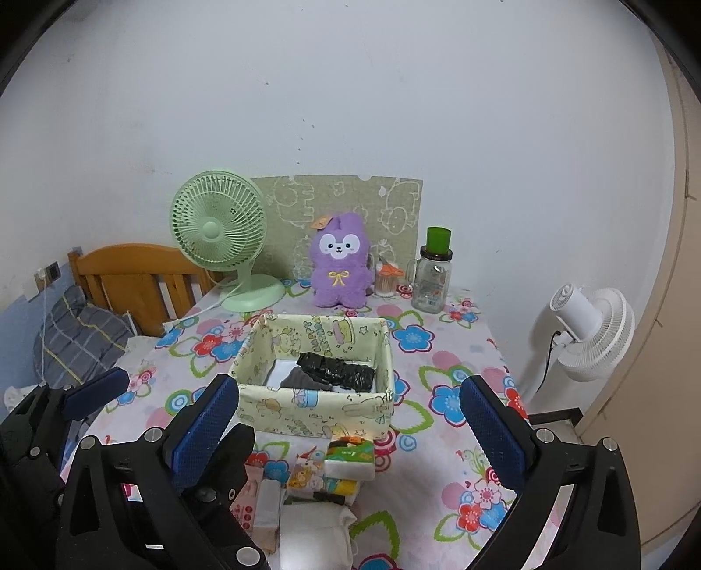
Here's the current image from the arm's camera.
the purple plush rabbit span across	13 cm.
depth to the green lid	53 cm.
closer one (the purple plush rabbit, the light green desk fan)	The light green desk fan.
